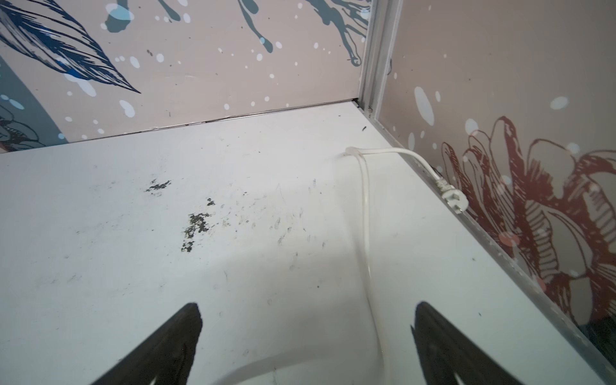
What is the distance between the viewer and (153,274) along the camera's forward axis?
0.662 feet

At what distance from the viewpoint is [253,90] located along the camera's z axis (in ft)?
1.363

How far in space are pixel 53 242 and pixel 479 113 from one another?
485 millimetres

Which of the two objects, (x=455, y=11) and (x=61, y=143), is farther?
(x=61, y=143)

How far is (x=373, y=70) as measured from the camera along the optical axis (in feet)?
1.391

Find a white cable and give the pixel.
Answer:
(365, 233)

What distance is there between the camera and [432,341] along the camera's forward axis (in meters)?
0.081

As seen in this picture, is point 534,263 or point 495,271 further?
point 534,263

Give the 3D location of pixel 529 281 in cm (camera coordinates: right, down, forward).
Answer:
(24.6, 9.5, 23.9)

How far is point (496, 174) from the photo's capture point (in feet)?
0.816

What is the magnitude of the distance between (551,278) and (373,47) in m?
0.397

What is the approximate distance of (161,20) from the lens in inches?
12.65

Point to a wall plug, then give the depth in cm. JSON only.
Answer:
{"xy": [455, 200], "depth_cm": 28.9}

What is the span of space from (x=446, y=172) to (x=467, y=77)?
12.0cm

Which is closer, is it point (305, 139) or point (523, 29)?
point (523, 29)

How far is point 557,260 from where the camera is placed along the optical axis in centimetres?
21.0

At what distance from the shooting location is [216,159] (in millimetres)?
314

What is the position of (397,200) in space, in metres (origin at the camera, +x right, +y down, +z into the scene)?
(0.107, 0.013, 0.259)

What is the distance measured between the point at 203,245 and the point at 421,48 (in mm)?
386
